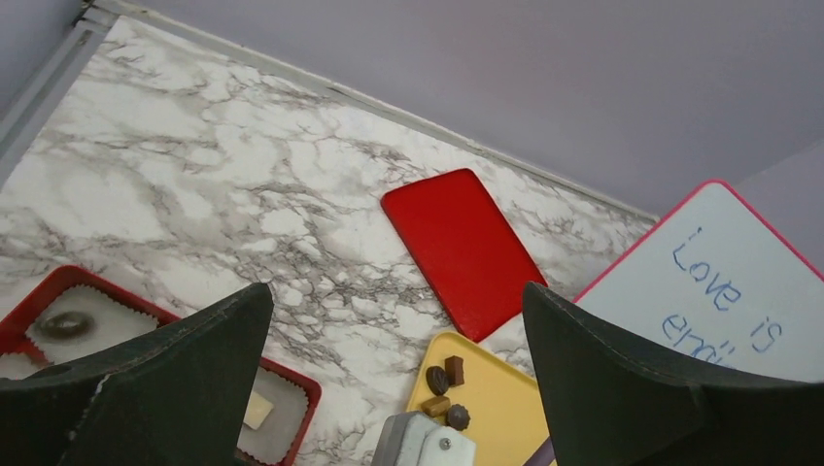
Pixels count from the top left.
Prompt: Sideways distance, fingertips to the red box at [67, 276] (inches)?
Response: 11.4in to the left.

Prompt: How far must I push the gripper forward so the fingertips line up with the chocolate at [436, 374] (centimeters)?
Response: About 11.9cm.

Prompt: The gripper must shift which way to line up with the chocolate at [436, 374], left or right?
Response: Right.

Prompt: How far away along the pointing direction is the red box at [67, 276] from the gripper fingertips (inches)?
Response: About 4.9in.

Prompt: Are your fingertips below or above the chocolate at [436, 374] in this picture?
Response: Above.

